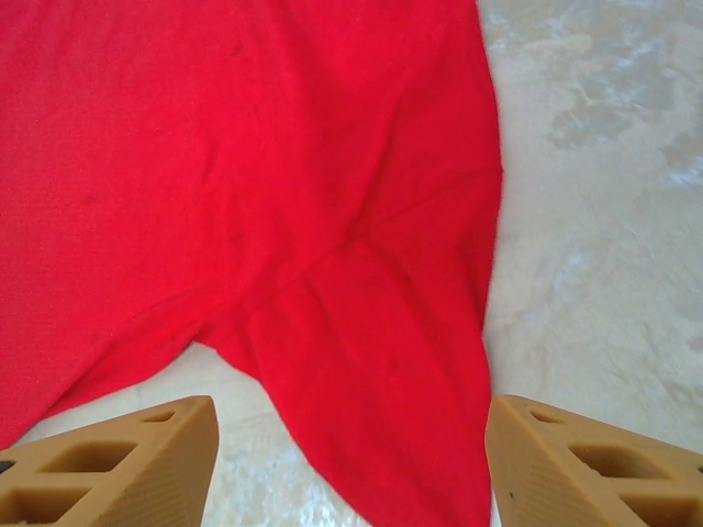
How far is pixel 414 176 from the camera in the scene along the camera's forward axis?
0.243 metres

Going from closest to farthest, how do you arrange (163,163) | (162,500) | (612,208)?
(162,500), (612,208), (163,163)

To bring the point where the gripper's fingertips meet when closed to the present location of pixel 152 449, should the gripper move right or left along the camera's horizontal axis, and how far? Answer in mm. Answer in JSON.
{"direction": "left", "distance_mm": 32}

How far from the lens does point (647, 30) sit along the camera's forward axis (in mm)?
221

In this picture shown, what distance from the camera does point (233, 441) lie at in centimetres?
26.2

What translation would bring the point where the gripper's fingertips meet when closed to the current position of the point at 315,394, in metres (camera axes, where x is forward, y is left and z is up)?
(0.144, 0.019, -0.040)

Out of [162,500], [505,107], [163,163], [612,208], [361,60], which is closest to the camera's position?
[162,500]

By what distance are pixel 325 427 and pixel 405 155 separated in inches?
6.22

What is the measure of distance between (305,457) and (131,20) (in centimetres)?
37.7

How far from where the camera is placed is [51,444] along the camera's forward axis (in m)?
0.071

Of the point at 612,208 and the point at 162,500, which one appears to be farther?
the point at 612,208

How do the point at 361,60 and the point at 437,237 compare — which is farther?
the point at 361,60

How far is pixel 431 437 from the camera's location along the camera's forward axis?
0.215 meters

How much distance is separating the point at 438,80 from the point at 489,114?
0.038 metres

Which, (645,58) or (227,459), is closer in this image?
(645,58)

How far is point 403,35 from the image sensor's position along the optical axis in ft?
0.882

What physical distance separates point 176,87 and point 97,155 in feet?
0.286

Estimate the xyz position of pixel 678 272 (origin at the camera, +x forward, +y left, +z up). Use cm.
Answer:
(19.7, -15.1, -0.5)

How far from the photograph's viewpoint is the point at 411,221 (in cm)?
23.8

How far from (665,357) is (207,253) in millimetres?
256

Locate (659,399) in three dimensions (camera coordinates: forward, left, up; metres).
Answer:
(0.191, -0.138, -0.062)

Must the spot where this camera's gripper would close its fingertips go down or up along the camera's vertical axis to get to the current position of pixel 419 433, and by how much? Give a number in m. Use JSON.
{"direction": "down", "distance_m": 0.053}

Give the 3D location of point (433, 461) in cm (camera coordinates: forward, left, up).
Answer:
(21.4, -4.2, -10.0)

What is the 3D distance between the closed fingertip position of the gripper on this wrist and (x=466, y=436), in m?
0.139

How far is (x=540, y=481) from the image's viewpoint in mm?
70

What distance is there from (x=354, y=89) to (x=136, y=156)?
0.587 feet

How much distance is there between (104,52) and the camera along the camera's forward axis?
1.220ft
